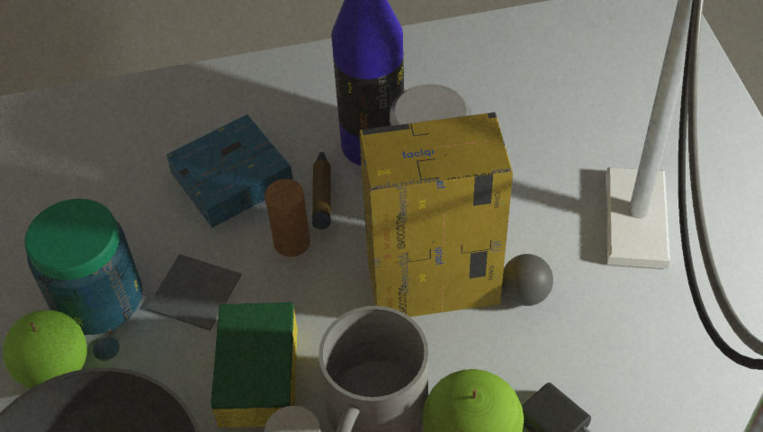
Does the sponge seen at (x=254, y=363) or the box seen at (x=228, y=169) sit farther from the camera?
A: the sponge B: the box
B: the box
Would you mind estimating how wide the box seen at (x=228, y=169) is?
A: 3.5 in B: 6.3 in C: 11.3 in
A: 3.5 in
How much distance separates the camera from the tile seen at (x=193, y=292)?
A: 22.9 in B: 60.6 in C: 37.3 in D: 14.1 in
C: 37.3 in
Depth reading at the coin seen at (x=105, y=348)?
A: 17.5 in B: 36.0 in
B: 36.0 in
